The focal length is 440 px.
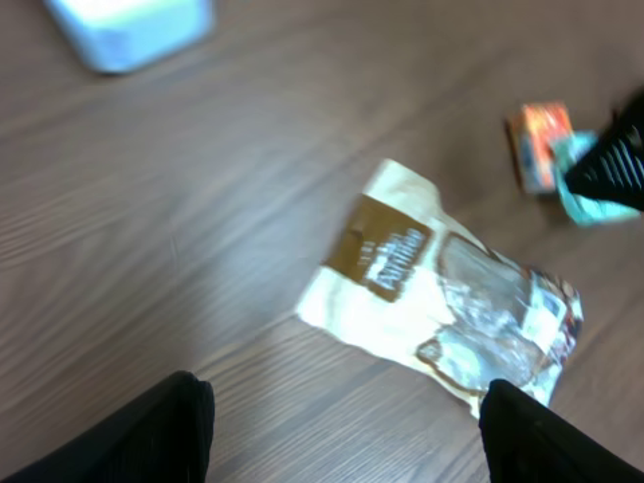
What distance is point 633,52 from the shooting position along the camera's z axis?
46.0 cm

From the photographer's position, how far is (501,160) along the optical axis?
40.6 centimetres

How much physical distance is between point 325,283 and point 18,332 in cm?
21.7

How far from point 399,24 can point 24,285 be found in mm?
370

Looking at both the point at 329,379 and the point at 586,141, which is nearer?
the point at 329,379

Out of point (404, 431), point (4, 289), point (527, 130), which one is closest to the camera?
point (4, 289)

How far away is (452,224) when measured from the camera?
384 millimetres

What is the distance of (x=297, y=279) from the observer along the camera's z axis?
35.0 cm

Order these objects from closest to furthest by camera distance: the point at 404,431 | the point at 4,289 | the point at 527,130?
the point at 4,289, the point at 404,431, the point at 527,130

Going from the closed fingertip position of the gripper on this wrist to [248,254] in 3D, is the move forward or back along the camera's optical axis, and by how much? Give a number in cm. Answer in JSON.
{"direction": "forward", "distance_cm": 24.9}

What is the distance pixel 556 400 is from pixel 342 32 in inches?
15.20

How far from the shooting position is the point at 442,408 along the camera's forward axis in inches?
14.36

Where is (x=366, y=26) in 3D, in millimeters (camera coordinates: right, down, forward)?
(41, -194, 390)

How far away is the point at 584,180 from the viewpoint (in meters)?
0.261

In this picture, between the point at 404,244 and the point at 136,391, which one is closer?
the point at 136,391

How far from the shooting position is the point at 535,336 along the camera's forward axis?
35.4 centimetres

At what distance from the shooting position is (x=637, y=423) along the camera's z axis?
0.406 metres

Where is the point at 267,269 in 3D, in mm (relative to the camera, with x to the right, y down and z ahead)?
(-42, 22, 346)

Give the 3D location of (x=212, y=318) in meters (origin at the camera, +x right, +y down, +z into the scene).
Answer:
(-0.082, 0.058, 0.332)

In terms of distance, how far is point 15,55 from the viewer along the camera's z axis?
0.324 m

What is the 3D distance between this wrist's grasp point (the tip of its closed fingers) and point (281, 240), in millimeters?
260

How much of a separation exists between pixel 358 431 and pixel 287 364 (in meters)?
0.080

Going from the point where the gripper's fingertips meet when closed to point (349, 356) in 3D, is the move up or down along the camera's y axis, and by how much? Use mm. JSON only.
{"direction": "down", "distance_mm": 59}

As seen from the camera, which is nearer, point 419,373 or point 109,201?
point 109,201

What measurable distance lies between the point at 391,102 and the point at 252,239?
17.3cm

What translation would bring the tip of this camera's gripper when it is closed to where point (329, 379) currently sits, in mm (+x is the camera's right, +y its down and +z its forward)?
(3, 75, 251)

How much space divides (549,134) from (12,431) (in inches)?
18.88
